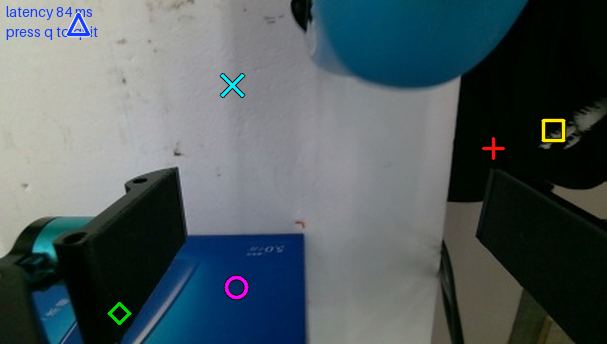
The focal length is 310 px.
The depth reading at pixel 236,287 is 237 mm.
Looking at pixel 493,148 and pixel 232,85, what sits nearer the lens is pixel 232,85.
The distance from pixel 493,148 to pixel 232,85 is 306 mm.
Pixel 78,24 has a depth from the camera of 254 mm.
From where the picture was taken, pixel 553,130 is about 347 mm away.
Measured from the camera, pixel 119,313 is 68 mm away.
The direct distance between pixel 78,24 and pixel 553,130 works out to 482 mm.
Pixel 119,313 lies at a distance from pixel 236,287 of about 179 mm.
